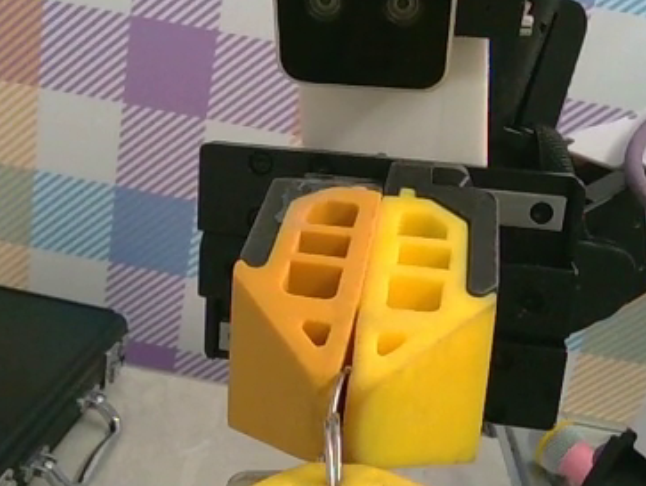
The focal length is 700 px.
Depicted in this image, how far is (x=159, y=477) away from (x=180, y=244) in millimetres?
273

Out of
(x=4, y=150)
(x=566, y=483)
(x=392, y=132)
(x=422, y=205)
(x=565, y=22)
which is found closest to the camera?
(x=422, y=205)

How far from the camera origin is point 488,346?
0.125 metres

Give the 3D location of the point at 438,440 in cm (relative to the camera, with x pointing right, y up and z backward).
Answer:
(2.0, -3.4, -12.0)

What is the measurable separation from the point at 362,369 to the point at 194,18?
64.3 cm

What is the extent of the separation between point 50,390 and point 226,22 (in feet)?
1.253

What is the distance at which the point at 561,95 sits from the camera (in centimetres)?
27.3

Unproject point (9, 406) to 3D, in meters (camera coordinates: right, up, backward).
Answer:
(-0.230, -0.120, -0.514)

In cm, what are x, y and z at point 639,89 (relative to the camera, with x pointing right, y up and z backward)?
(31.4, 15.2, -68.7)

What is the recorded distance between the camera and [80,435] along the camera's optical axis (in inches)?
23.36

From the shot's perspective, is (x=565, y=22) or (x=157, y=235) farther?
(x=157, y=235)

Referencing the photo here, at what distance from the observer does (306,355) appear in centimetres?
11.3

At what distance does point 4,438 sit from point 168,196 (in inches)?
13.00

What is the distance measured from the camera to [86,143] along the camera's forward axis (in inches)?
28.98

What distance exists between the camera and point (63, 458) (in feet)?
1.845

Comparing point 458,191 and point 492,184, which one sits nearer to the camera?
point 458,191

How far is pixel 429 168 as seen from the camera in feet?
0.556

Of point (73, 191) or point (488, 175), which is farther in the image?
point (73, 191)

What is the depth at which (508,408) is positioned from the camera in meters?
0.183

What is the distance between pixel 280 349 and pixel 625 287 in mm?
208

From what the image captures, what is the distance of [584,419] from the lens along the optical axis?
791mm

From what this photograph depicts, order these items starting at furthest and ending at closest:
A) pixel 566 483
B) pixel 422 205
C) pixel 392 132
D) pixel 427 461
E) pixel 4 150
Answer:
pixel 4 150 > pixel 566 483 > pixel 392 132 > pixel 422 205 > pixel 427 461

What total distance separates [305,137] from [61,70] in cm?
60.9
